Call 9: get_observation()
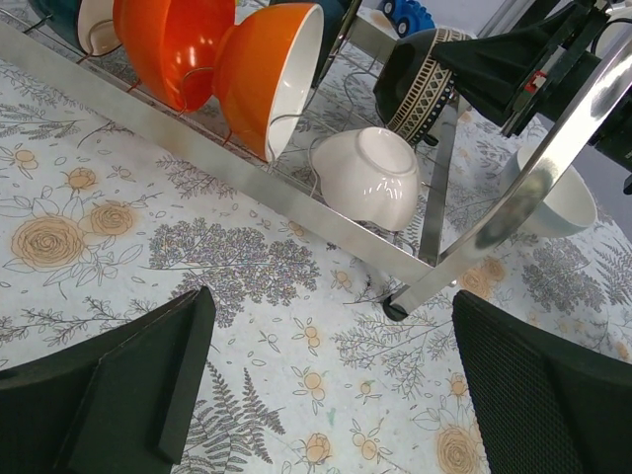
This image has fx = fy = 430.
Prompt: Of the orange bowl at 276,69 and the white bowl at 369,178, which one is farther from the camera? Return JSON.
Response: {"value": "white bowl"}

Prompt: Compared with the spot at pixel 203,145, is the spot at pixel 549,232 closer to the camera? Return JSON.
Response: {"value": false}

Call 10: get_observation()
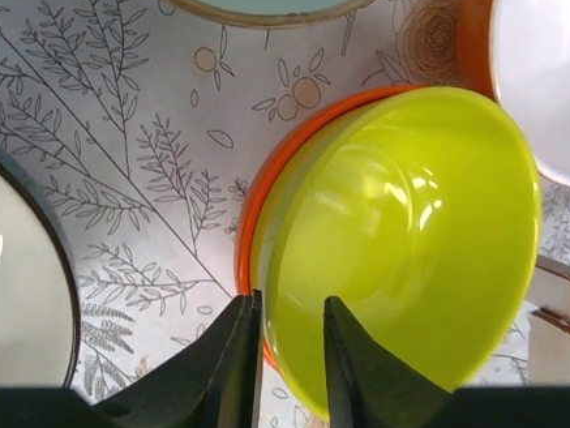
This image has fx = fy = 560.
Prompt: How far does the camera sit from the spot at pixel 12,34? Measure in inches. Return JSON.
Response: {"value_in": 7.2}

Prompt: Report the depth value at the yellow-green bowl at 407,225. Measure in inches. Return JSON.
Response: {"value_in": 8.8}

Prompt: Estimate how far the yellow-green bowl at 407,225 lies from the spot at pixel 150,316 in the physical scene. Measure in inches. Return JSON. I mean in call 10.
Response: {"value_in": 4.3}

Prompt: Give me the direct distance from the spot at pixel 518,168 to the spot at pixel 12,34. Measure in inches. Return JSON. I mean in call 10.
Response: {"value_in": 6.8}

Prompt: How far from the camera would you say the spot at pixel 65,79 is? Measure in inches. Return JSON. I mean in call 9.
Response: {"value_in": 10.9}

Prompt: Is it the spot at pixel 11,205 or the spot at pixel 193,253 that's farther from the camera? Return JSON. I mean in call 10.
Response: {"value": "spot at pixel 193,253"}

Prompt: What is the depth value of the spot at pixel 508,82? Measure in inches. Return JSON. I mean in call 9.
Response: {"value_in": 13.4}

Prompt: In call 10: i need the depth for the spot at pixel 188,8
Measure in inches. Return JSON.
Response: {"value_in": 5.6}

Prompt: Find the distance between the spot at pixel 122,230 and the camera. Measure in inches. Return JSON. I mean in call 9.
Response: {"value_in": 12.0}

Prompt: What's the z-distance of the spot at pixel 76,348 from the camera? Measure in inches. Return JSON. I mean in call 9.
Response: {"value_in": 3.7}

